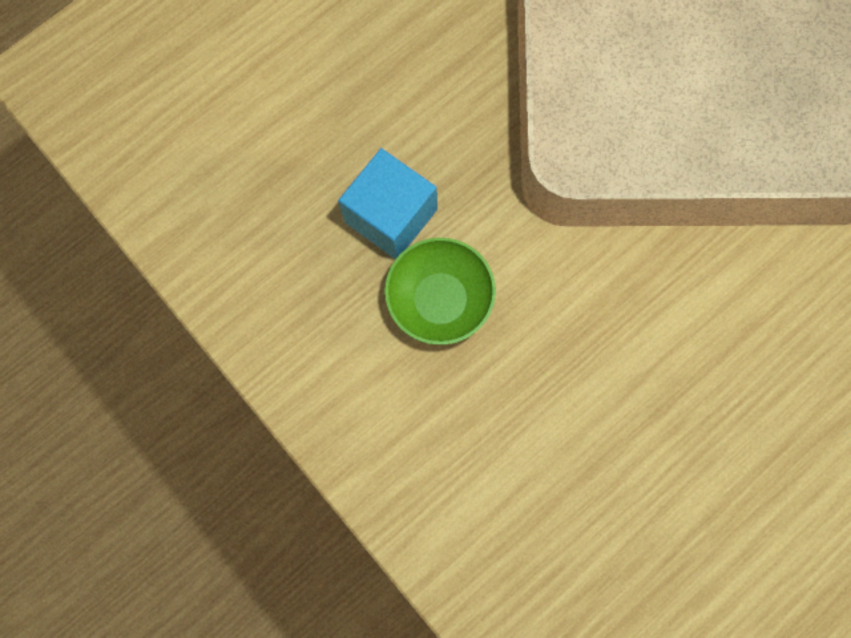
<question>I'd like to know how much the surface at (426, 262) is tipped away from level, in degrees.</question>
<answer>43°.</answer>
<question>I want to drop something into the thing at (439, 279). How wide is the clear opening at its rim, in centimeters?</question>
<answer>8 cm.</answer>
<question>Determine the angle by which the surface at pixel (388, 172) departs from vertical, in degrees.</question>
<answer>90°.</answer>
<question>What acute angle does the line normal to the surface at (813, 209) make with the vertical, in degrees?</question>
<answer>90°.</answer>
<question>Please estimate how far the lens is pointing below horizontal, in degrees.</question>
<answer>77°.</answer>
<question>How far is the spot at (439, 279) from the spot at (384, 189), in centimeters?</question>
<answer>8 cm.</answer>
